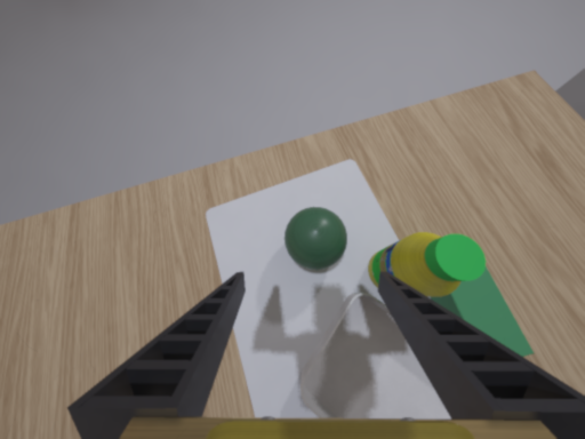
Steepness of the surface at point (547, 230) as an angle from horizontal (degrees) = 0
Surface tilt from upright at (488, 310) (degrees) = 90
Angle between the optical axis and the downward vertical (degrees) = 19
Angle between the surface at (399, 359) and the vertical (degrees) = 90
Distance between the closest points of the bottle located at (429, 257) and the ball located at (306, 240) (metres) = 0.03
